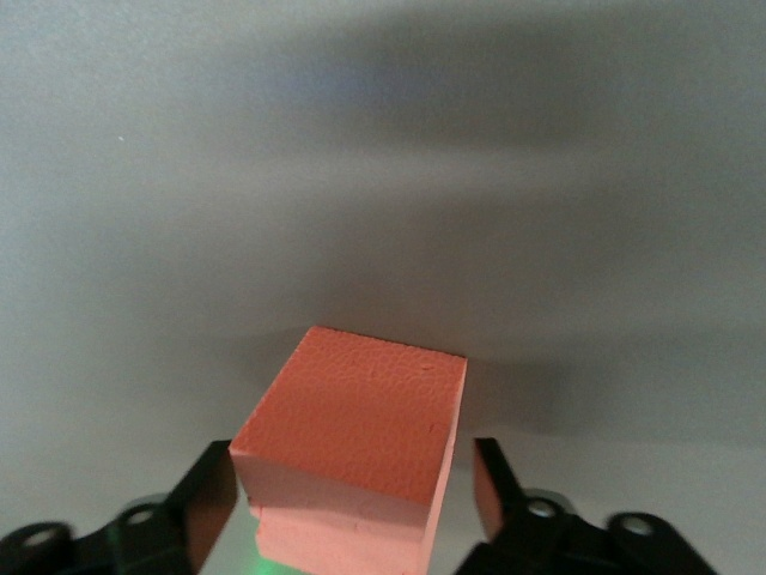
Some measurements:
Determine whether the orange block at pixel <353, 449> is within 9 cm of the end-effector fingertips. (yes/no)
Yes

